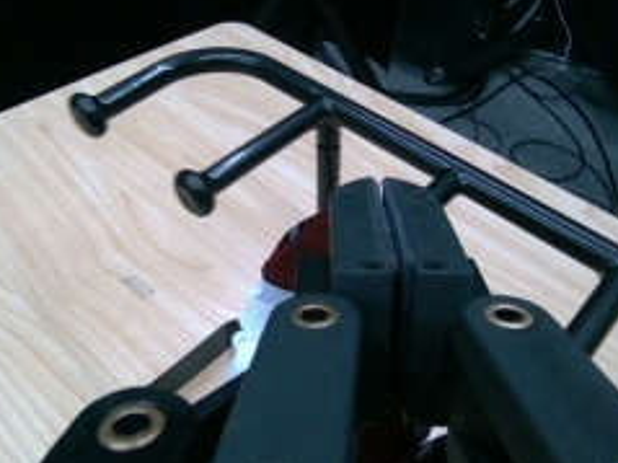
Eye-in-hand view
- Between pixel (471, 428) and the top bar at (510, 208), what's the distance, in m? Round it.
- ~0.07 metres
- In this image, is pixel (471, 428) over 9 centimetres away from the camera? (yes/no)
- no
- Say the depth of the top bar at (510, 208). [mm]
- ~132 millimetres
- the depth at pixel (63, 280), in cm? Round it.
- ~36 centimetres
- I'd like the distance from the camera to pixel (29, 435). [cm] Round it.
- ~29 centimetres
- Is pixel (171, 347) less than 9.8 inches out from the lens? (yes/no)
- no
